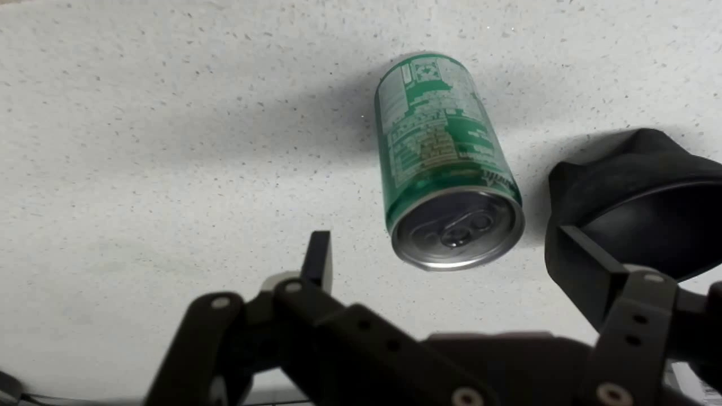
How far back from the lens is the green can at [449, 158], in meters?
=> Around 0.159 m.
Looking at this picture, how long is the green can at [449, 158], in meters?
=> Around 0.109 m.
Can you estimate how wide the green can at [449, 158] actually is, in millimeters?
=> Around 52 mm.
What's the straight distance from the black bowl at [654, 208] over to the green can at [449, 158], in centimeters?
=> Around 19.5 cm.
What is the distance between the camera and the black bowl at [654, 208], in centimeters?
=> Around 27.2 cm.
